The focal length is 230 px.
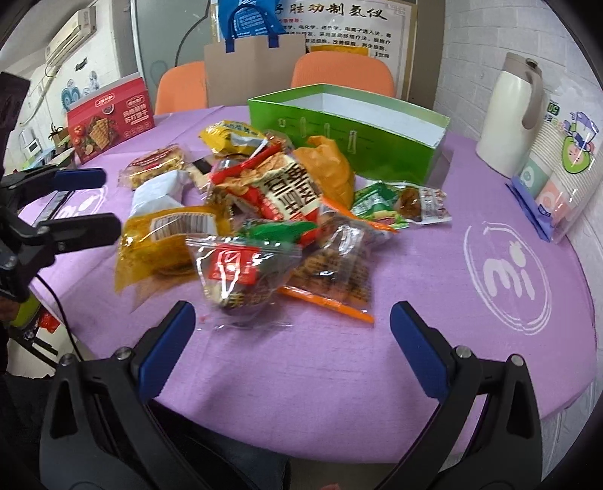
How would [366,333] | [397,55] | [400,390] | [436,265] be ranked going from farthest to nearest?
1. [397,55]
2. [436,265]
3. [366,333]
4. [400,390]

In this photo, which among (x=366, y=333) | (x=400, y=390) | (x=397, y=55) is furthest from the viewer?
(x=397, y=55)

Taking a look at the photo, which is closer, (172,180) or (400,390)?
(400,390)

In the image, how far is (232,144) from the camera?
0.236m

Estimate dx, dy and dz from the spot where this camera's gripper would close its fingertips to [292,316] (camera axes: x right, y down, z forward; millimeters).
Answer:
(-1, 17, 20)

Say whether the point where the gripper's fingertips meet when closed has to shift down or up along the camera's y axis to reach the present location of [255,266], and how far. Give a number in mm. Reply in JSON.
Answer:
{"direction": "up", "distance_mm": 21}

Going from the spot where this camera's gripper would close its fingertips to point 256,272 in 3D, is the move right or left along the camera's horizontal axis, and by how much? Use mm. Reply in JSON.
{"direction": "left", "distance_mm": 20}

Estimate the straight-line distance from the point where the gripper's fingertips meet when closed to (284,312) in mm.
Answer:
27

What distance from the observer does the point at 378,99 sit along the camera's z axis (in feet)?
1.168

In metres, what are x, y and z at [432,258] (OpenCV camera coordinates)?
(0.125, 0.018, 0.178)

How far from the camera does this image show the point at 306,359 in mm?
129

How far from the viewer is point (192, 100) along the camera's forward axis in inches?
32.90

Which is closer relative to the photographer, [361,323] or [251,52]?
[361,323]

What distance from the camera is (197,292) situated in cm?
16.2

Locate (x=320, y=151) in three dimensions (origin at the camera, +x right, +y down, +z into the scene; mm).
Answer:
(27, -79, 203)

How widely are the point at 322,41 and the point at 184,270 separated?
109.0 cm

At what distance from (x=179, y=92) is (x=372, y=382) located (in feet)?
3.890

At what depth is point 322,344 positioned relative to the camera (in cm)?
13.6

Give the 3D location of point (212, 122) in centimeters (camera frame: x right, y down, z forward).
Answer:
(-16.8, -24.2, 42.7)

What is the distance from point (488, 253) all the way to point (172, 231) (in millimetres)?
292

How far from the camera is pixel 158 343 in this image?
0.227ft

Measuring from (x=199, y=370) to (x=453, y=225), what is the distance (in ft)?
0.875

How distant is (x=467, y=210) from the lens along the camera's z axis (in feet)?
0.729

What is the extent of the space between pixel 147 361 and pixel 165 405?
0.084m

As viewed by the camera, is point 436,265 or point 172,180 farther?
point 172,180

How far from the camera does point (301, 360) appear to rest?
129 millimetres

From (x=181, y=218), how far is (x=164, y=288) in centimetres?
6.0
